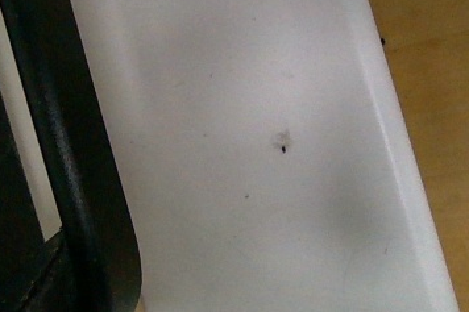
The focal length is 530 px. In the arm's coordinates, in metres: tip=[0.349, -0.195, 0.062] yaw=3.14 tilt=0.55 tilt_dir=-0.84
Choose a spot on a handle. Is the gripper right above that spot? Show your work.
Handle: pixel (67, 116)
Where the gripper would land: (374, 123)
Gap right in the picture: about -0.031 m
Gap up in the picture: about 0.021 m
Picture right, in the arm's axes = (cos(yaw), sin(yaw)) = (cos(3.14), sin(3.14)) = (-1.000, 0.002)
Picture up, in the arm's axes = (-sin(yaw), cos(yaw)) = (-0.002, -1.000)
Move = gap right * picture right + gap up * picture up = -0.031 * (-1.000, 0.002) + 0.021 * (-0.002, -1.000) = (0.031, -0.021) m
Target = tip + move = (0.349, -0.195) + (0.031, -0.021) = (0.380, -0.216) m
Length of the move = sqrt(0.031^2 + (-0.021)^2) = 0.037 m
Lined up (within 0.02 m)? 0.037 >= 0.02, so no
